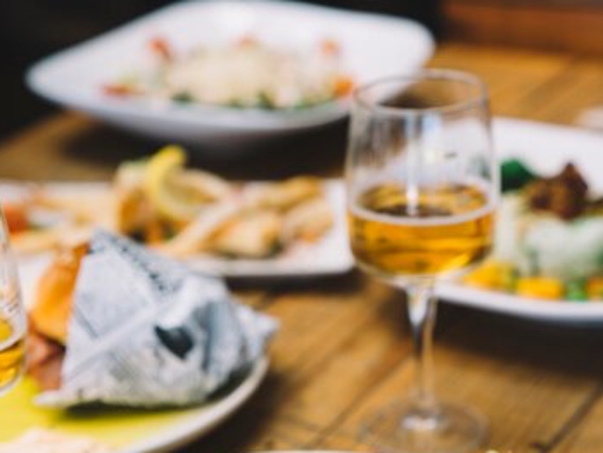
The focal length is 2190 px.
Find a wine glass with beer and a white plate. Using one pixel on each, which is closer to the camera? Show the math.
Wine glass with beer: pixel (420, 229), depth ≈ 103.3 cm
White plate: pixel (223, 26), depth ≈ 167.4 cm
Depths: 103.3 < 167.4
Closer to the camera: wine glass with beer
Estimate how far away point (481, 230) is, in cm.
103.6
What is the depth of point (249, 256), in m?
1.240
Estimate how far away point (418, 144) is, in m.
1.028
